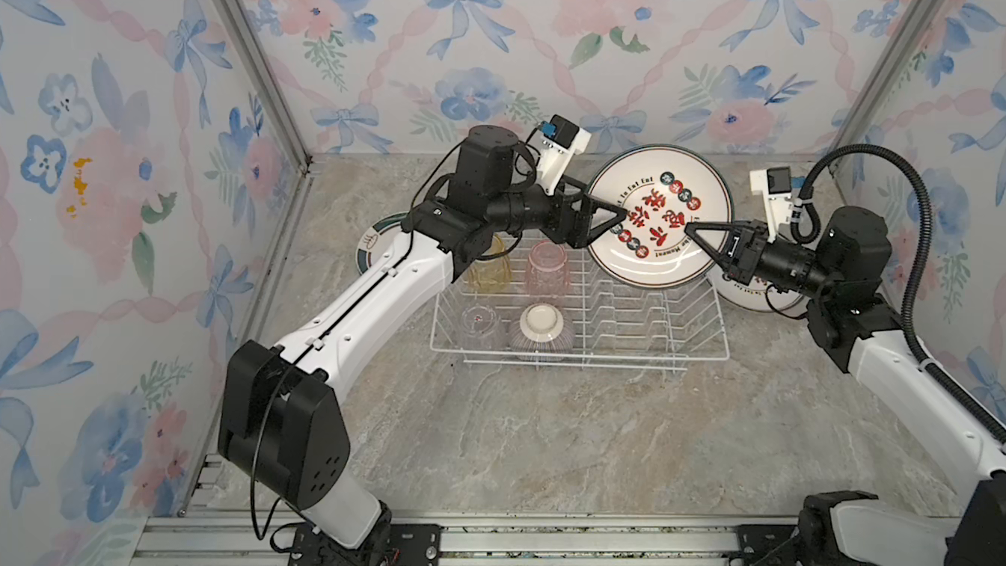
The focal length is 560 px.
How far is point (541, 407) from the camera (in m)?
0.89
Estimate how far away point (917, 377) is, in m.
0.53
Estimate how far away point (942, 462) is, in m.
0.48
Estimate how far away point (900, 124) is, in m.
1.07
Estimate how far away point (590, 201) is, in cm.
66.1
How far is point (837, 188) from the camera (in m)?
1.24
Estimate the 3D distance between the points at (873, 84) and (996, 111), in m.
0.27
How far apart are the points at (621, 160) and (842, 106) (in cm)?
70.2
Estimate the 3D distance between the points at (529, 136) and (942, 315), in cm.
78.9
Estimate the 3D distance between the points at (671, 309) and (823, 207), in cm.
43.1
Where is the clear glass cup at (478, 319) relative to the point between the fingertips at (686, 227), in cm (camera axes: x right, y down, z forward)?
-29.3, 14.4, 10.8
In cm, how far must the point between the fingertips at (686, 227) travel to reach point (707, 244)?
3.5
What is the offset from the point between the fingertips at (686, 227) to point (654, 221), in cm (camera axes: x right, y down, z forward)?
-4.5, -0.8, -0.3
